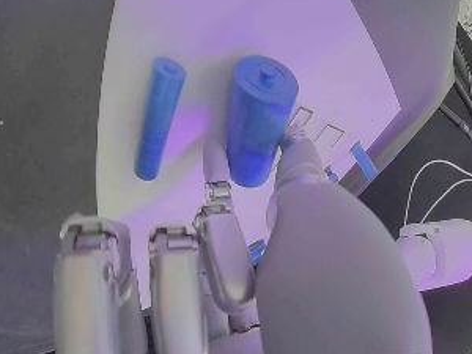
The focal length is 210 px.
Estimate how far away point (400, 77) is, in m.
0.219
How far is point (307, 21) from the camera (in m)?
0.101
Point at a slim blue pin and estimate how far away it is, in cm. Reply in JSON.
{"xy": [156, 117], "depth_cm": 7.9}
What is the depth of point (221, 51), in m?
0.089
